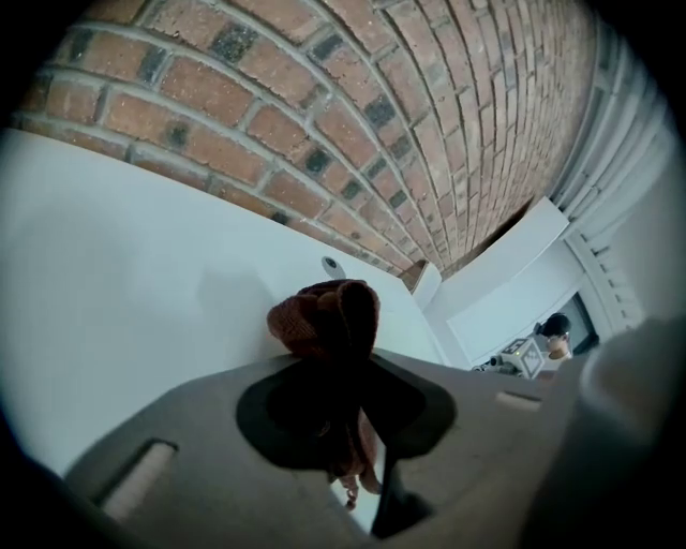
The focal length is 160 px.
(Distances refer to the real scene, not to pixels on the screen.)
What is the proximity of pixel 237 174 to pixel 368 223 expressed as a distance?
277mm

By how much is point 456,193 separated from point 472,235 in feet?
1.67

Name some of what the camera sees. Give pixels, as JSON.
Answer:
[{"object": "brick wall", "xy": [375, 95]}]

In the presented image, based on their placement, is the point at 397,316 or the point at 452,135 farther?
the point at 397,316

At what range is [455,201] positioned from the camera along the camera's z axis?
0.42 m

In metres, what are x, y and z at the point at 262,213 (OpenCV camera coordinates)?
(-0.132, -0.094, 0.242)

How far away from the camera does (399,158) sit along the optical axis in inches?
9.75

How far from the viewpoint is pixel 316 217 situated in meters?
0.29

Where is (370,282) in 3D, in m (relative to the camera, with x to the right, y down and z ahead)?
(0.067, 0.027, 0.388)

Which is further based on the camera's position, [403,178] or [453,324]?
[453,324]

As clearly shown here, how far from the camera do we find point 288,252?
22.9cm

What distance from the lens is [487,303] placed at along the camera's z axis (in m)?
0.87

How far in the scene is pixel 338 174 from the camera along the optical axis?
239 mm

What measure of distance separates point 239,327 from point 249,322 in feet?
0.03

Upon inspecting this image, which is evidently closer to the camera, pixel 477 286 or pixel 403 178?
pixel 403 178

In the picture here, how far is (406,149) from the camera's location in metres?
0.24

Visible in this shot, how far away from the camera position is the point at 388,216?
0.37 metres

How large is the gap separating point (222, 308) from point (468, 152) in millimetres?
533
